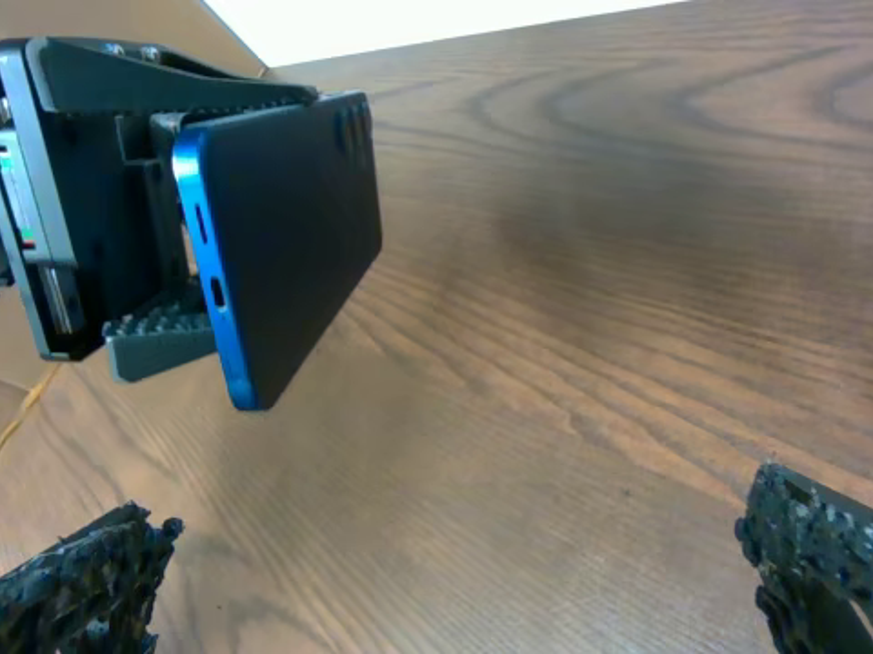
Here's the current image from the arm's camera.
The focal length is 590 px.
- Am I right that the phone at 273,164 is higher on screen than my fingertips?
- Yes.
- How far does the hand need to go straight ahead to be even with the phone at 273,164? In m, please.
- Around 0.093m.
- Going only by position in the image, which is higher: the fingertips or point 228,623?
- The fingertips.
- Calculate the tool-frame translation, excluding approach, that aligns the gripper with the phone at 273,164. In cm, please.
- 4.3cm left / 4.4cm up.
